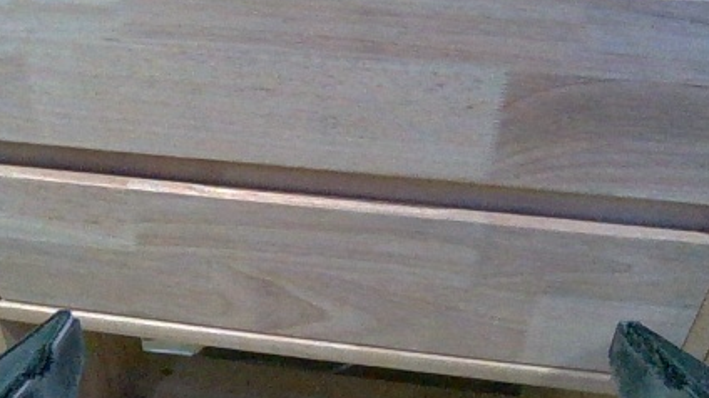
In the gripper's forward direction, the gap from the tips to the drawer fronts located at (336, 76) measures 0.32 m.
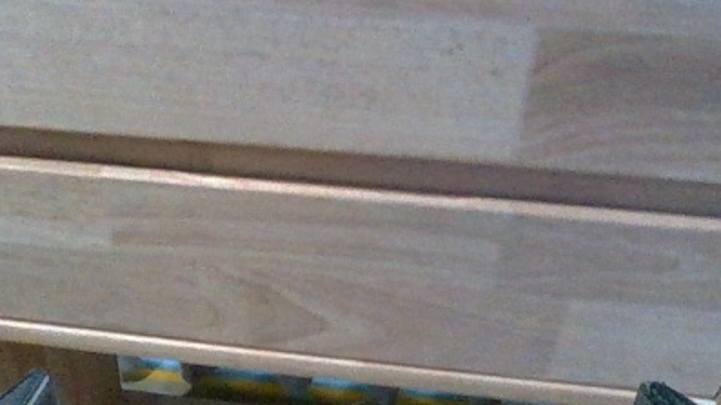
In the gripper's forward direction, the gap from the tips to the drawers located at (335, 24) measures 0.32 m.
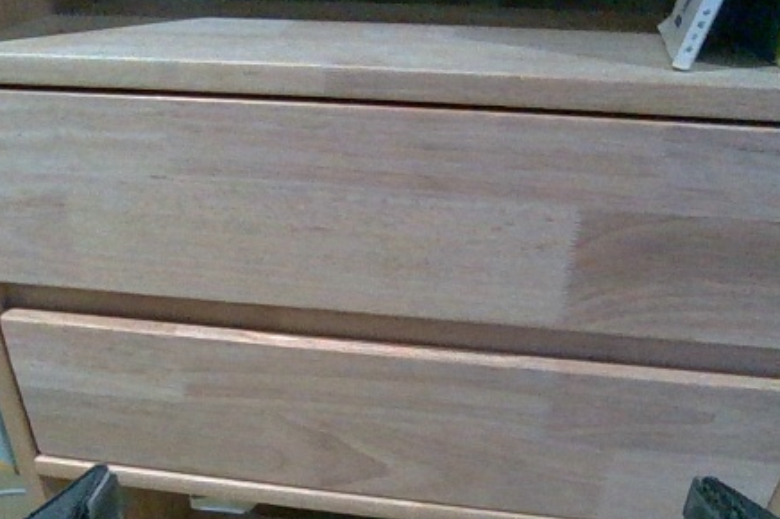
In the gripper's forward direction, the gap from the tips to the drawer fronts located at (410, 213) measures 0.32 m.
